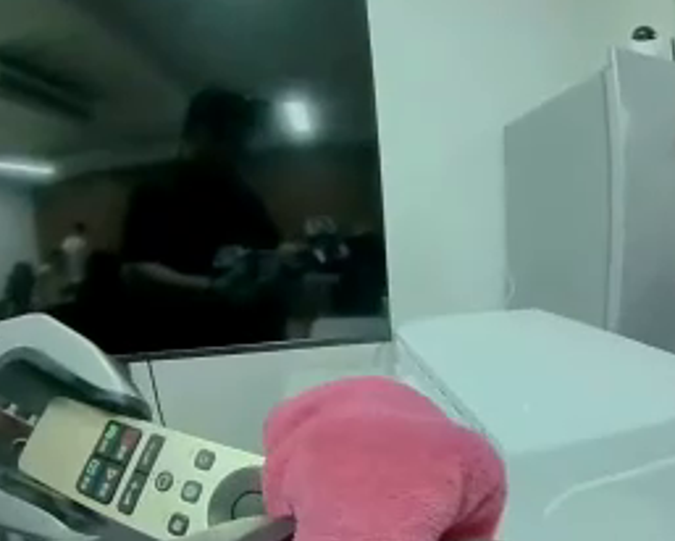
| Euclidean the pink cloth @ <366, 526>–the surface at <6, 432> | 20.5 centimetres. |
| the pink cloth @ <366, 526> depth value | 7.3 centimetres. |
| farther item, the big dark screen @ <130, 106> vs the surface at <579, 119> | The surface at <579, 119>. |
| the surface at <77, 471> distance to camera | 14.0 centimetres. |
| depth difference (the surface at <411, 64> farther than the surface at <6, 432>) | 100.6 centimetres. |
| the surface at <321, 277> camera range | 57.5 centimetres. |
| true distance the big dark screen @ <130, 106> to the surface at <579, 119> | 87.5 centimetres. |
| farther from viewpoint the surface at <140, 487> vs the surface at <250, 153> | The surface at <250, 153>. |
